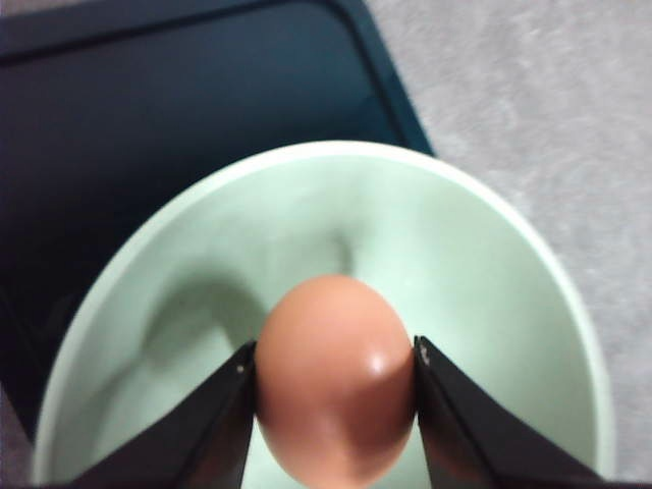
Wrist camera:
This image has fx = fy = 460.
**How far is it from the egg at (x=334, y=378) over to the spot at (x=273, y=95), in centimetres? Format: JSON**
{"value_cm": 11.4}

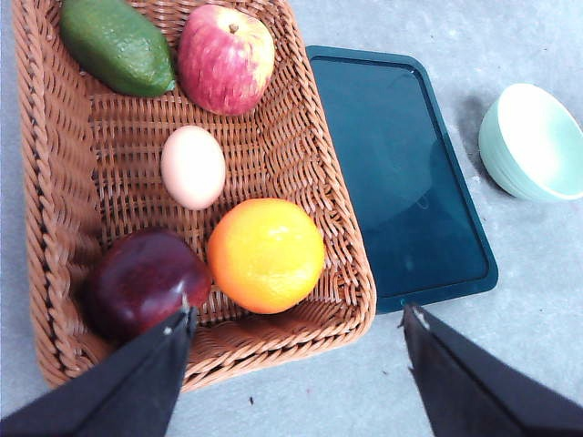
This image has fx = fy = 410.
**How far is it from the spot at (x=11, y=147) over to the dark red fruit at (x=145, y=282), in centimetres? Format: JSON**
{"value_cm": 15.5}

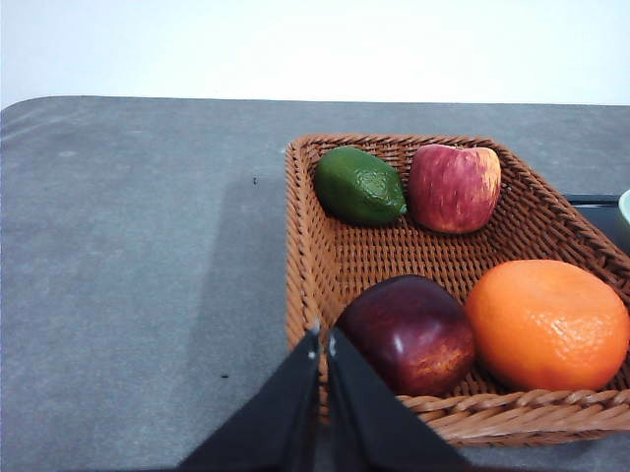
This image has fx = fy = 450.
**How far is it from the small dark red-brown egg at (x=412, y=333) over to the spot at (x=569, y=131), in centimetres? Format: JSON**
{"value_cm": 56.5}

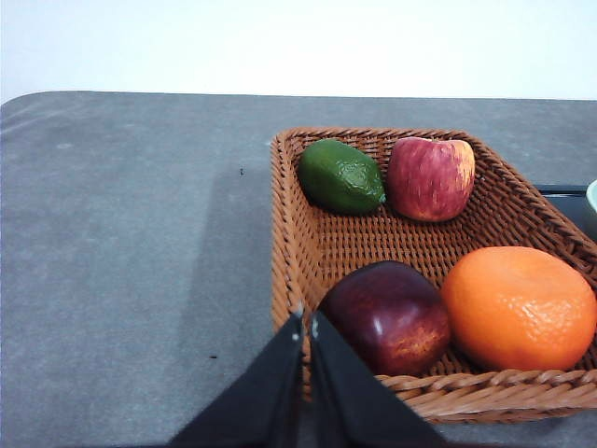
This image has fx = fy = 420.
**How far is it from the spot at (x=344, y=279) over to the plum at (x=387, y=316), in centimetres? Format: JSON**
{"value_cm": 3.3}

